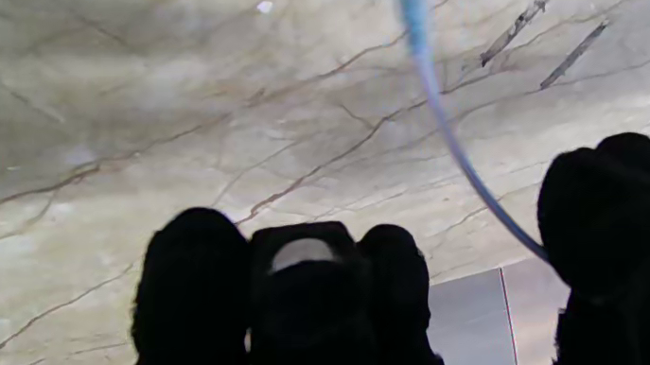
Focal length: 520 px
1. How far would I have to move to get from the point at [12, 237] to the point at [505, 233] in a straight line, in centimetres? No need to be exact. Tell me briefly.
The distance separating the point at [12, 237] and the point at [505, 233] is roughly 36cm.
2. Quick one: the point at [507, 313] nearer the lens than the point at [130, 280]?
No
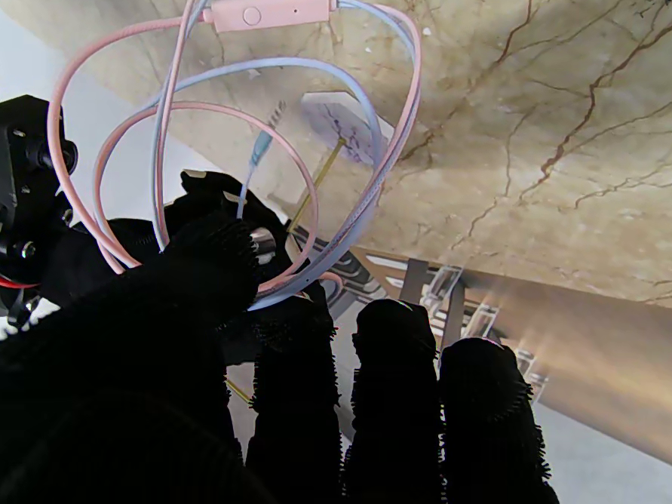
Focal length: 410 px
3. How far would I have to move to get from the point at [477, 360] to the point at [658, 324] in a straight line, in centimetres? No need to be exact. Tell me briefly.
The distance separating the point at [477, 360] and the point at [658, 324] is roughly 44cm.
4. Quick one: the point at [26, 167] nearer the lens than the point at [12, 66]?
Yes
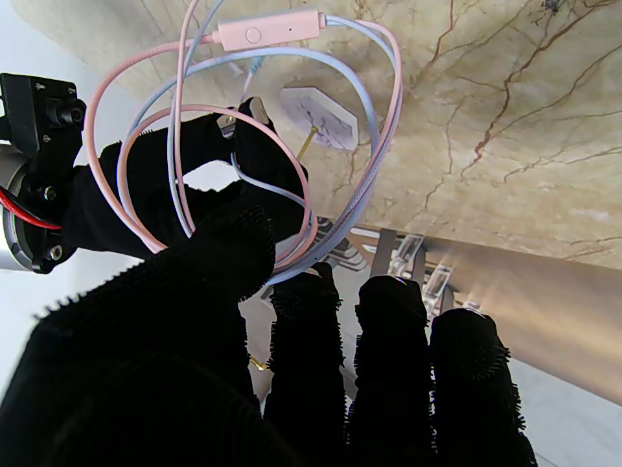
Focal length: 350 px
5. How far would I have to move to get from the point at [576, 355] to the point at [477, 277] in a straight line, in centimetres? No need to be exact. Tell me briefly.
The distance separating the point at [576, 355] and the point at [477, 277] is roughly 16cm.
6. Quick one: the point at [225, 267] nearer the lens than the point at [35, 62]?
Yes
